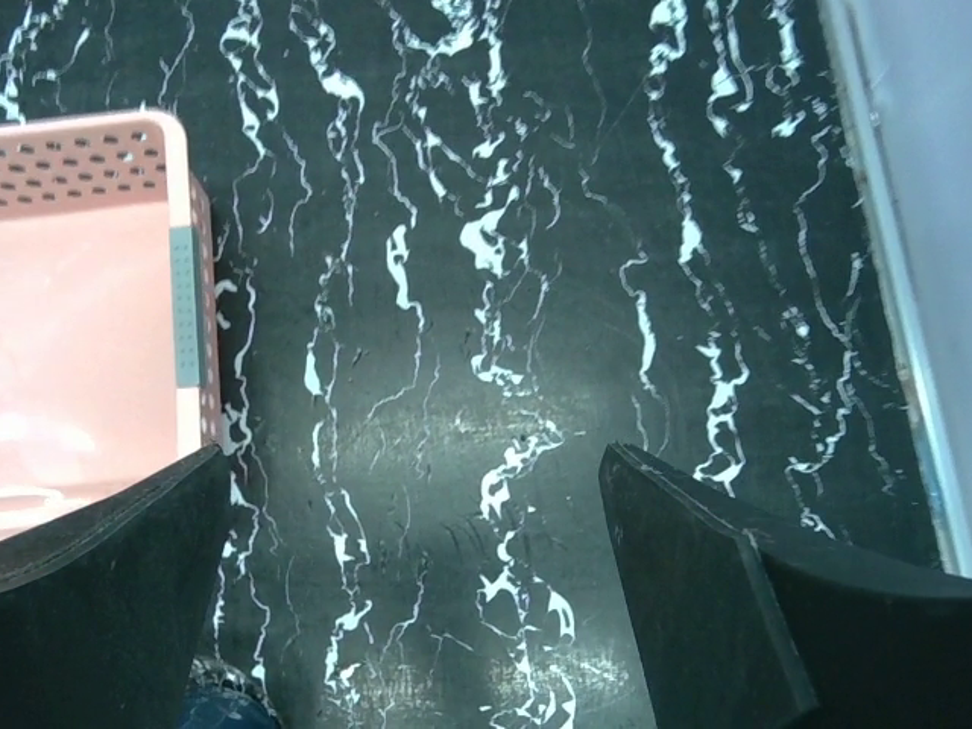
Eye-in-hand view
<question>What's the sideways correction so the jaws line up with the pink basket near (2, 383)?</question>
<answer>Left 24.1 cm</answer>
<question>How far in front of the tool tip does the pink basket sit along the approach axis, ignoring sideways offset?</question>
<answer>Approximately 16.4 cm</answer>
